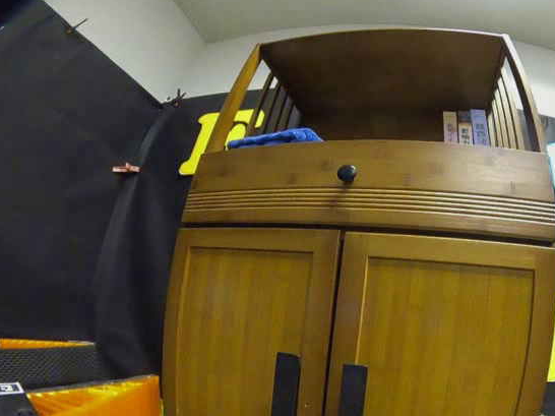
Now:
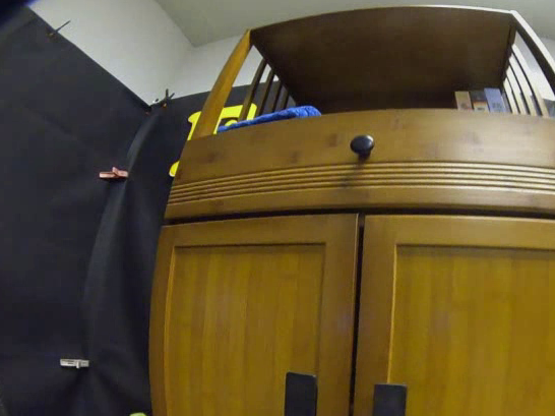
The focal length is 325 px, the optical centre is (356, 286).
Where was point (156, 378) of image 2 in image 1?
[168, 355]
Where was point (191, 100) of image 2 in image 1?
[201, 100]
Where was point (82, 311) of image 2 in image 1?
[91, 297]
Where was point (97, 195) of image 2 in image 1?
[110, 189]
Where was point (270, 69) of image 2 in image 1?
[277, 81]
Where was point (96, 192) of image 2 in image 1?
[109, 186]
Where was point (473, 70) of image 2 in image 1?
[463, 90]
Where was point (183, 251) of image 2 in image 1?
[197, 251]
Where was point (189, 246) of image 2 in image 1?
[202, 247]
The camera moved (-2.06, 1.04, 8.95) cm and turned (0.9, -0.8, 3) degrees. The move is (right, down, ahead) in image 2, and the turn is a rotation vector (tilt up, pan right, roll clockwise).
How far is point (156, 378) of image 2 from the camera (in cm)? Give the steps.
Match in image 1: (168, 355)
Lens distortion: too large to triangulate
Depth ≈ 34.4 cm
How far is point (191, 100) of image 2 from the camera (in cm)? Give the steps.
Match in image 1: (201, 100)
Lens distortion: too large to triangulate
Depth ≈ 90.1 cm
